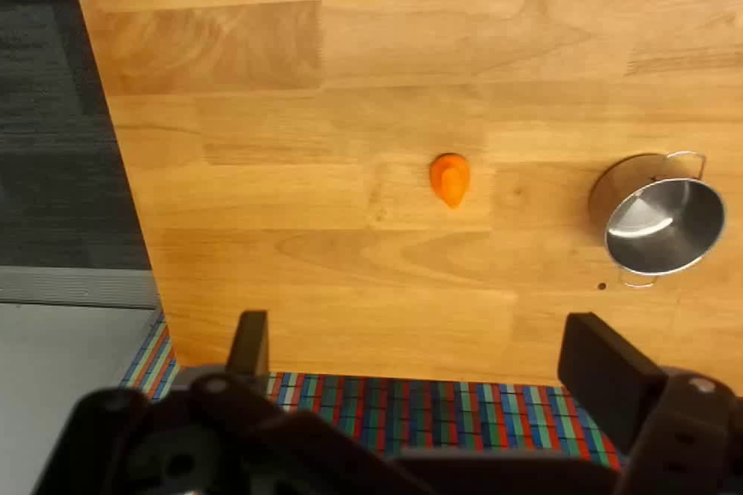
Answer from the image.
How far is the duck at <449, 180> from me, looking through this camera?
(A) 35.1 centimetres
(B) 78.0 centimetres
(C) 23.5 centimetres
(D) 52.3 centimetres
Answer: (D)
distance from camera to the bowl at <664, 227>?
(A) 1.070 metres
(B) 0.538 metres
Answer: (B)
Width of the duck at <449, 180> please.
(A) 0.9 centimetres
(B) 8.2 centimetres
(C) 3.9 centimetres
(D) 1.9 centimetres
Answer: (C)
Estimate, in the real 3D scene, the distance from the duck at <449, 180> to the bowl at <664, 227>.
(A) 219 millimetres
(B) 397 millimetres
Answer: (A)
